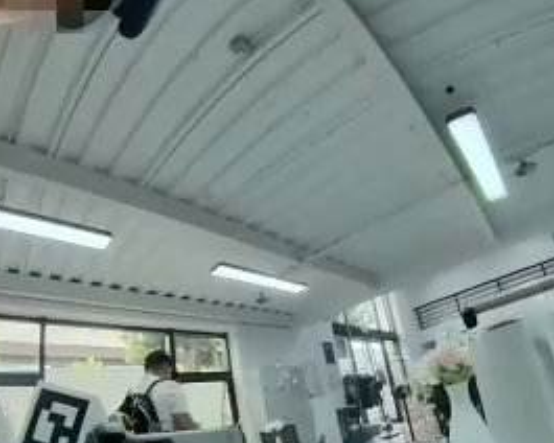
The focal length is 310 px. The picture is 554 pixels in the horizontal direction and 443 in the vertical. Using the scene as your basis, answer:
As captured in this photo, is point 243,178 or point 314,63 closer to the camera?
point 314,63

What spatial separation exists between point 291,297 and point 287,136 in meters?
2.917

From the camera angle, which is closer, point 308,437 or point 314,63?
point 314,63

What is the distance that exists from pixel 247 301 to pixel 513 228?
398.4cm

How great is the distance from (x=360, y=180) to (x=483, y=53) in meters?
1.440

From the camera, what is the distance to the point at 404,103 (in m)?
1.952

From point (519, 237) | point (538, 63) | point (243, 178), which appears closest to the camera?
point (538, 63)

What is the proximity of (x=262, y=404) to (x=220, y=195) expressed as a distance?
288.5cm

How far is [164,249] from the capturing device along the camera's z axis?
360.7cm

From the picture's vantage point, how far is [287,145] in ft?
8.326

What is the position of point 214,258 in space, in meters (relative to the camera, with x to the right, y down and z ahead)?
(-0.713, 0.392, 3.844)

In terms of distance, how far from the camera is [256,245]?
3.353 metres

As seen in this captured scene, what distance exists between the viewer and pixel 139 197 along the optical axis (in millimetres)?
2731

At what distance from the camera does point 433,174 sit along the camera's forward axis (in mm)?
2779

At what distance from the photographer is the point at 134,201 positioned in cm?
269.6

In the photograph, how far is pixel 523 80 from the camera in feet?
6.162

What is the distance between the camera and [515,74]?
1.856 metres

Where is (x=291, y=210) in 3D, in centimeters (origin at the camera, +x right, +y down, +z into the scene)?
(13.6, -11.0, 320.2)

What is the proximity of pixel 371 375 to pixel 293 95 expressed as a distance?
12.797 feet

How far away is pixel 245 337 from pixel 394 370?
238.4cm

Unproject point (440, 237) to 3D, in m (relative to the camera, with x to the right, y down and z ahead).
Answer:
(2.015, 0.106, 3.721)

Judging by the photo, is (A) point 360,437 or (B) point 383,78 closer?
(B) point 383,78

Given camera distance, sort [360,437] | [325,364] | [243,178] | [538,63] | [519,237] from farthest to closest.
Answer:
[325,364]
[360,437]
[519,237]
[243,178]
[538,63]
